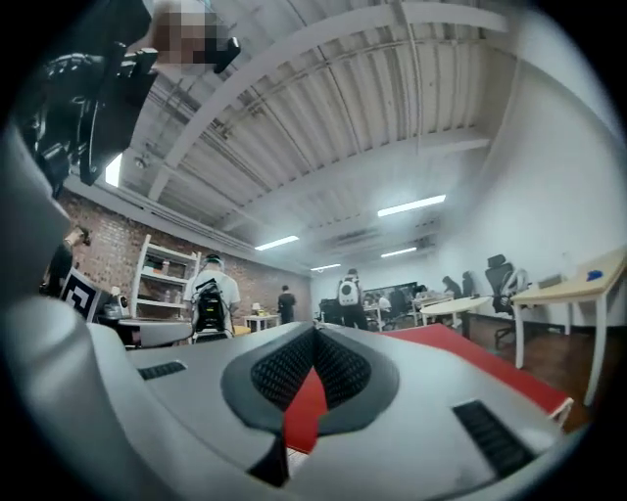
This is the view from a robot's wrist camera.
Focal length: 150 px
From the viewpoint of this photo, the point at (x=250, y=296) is 3.98 m away.
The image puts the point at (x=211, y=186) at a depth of 2.19 m.
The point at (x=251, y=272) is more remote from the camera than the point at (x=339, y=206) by 1.21 m.
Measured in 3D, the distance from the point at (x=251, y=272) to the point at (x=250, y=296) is 0.71 m.
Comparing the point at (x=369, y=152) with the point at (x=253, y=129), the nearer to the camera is the point at (x=253, y=129).
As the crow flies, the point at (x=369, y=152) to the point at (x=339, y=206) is 1.37 m.
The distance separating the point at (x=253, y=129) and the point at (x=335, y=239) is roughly 3.59 m.
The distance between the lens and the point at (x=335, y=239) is 4.52 m.
